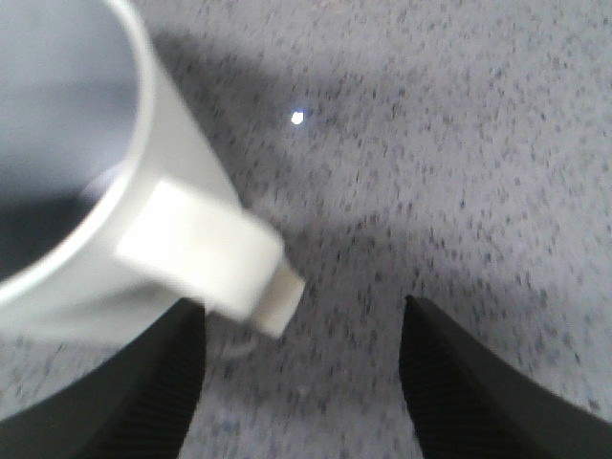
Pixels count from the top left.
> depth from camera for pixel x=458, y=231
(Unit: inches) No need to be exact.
7 inches.
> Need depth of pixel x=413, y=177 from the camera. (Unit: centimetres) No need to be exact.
19 centimetres.
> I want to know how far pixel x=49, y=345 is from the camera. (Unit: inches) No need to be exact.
7 inches.
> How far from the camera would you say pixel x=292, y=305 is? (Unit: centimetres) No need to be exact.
15 centimetres.
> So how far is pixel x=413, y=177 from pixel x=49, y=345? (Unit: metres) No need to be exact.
0.15 metres.
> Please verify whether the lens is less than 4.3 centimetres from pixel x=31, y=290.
No.
